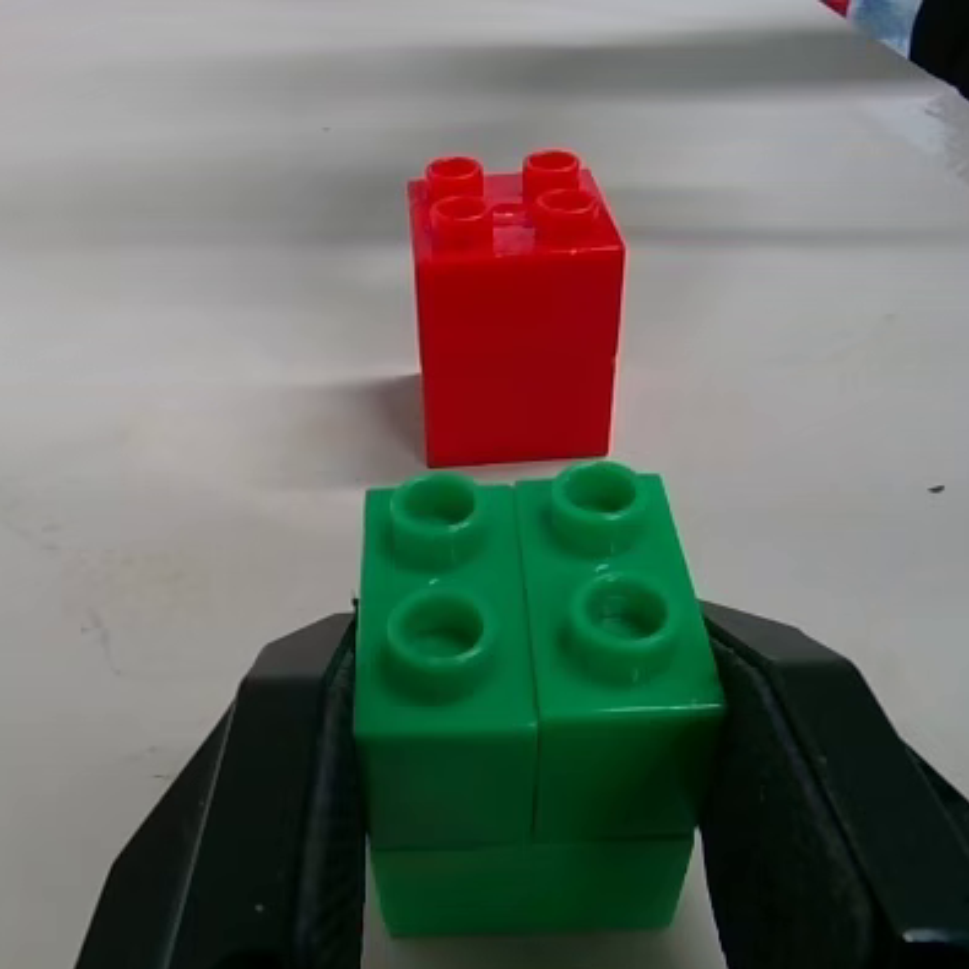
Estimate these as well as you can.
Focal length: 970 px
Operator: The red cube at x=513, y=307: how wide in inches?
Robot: Looks like 1.2 in.
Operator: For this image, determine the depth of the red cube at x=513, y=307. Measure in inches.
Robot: It's 5.7 in away.
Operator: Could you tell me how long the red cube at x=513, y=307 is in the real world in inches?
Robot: Best guess, 1.9 in.
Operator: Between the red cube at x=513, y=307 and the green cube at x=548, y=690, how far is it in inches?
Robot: About 3.2 in.
